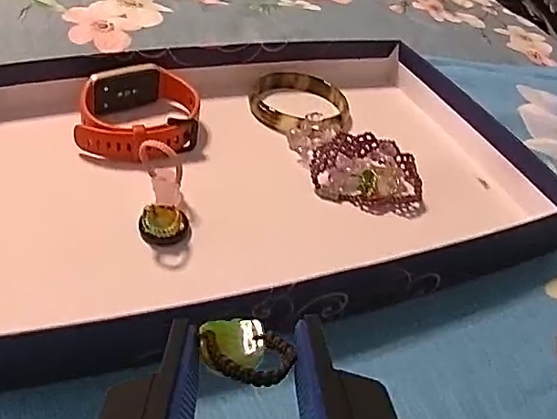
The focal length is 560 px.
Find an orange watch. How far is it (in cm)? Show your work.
Location: (132, 87)
Endpoints: (80, 110), (198, 115)
Size in the image = √((198 − 80)² + (115 − 110)²) = 118 px
Physical size ≈ 6.9 cm
Depth = focal length × physical size ÷ size in the image = 560 × 6.9 ÷ 118 = 32.7 cm
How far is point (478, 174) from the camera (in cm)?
31.8
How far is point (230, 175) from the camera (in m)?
0.287
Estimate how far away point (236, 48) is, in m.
0.344
